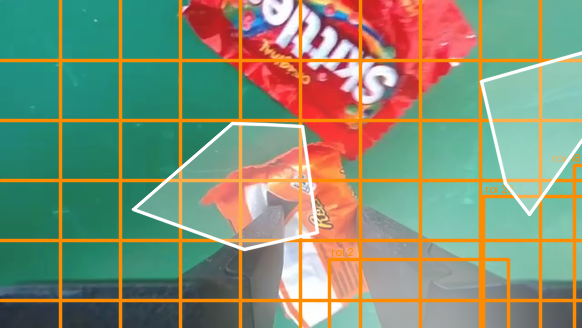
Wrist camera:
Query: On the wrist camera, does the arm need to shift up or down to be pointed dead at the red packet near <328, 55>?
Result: up
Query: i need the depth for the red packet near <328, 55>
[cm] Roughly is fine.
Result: about 9 cm
